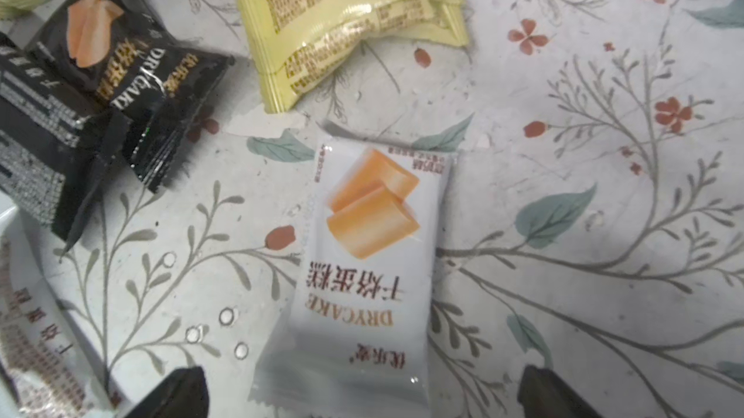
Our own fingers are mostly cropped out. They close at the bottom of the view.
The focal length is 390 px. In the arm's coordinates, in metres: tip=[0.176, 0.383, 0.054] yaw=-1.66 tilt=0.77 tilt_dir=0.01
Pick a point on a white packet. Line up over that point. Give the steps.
White packet: pixel (340, 366)
Where the gripper would land: (371, 375)
Gap right in the image: about -0.009 m
Gap up in the image: about 0.002 m
Image right, in the arm's axes = (cos(yaw), sin(yaw)) = (cos(-1.66), sin(-1.66)) = (-0.089, -0.996)
Image up, in the arm's axes = (-sin(yaw), cos(yaw)) = (0.996, -0.089)
Move = gap right * image right + gap up * image up = -0.009 * (-0.089, -0.996) + 0.002 * (0.996, -0.089) = (0.003, 0.009) m
New position = tip + move = (0.176, 0.383) + (0.003, 0.009) = (0.179, 0.392) m
Distance to move = sqrt(0.003^2 + 0.009^2) = 0.009 m
Lined up to begin with (within 0.02 m)? 0.009 < 0.02, so yes
